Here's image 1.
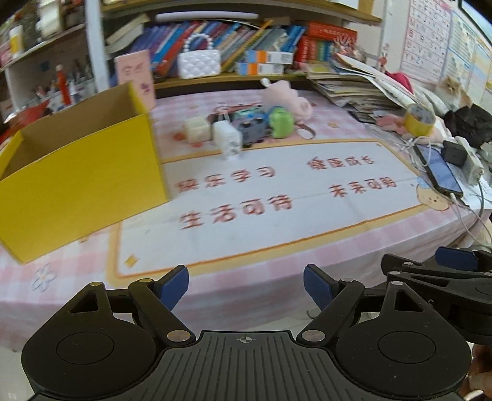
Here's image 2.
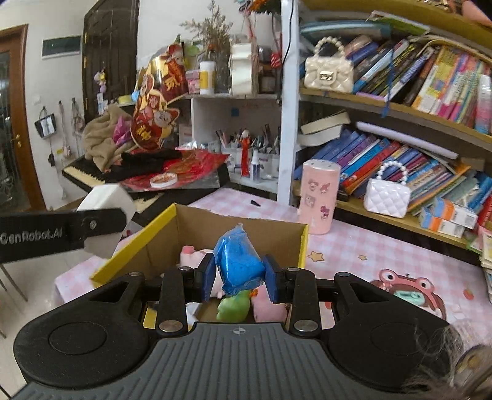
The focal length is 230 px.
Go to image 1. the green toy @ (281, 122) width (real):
46 mm
